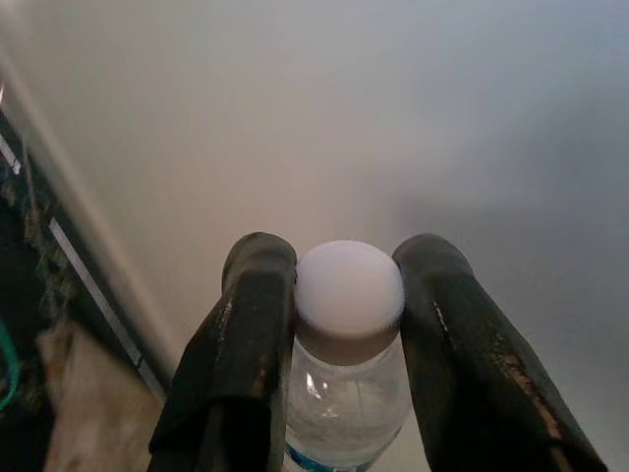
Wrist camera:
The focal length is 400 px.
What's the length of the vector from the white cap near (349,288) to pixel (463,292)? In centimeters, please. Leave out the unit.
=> 2.5
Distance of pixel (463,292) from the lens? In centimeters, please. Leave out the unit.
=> 6.9
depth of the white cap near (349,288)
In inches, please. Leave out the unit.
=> 3.4
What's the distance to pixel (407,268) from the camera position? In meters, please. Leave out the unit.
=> 0.084
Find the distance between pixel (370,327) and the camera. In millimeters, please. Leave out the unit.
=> 81
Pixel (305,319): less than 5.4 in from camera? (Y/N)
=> Y
